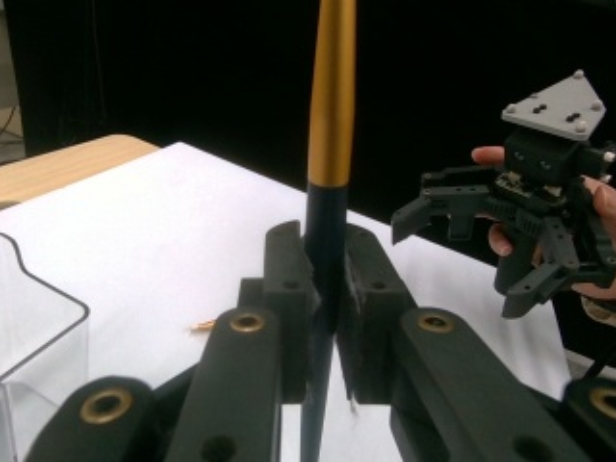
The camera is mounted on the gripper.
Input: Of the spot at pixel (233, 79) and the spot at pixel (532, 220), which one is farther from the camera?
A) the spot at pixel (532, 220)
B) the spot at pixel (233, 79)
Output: B)
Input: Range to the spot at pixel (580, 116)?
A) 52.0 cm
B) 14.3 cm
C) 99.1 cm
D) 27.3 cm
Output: D)
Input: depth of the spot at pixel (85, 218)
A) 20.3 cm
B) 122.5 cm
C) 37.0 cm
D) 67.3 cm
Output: C)
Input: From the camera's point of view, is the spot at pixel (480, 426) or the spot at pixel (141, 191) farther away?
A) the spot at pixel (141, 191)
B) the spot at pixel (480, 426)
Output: A)
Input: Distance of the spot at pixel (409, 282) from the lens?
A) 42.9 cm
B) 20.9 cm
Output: A)
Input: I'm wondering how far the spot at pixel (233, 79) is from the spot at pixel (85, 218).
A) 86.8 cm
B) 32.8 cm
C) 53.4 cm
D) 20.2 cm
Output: A)
